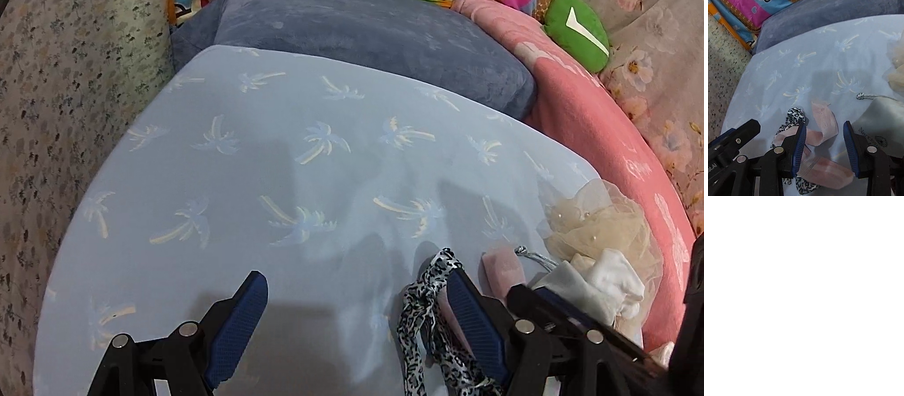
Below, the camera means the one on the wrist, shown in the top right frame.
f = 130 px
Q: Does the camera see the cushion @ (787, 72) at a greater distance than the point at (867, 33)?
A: yes
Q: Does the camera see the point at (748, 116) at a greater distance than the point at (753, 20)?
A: no
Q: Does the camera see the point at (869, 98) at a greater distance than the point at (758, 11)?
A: no
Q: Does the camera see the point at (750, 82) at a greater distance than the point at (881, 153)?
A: yes
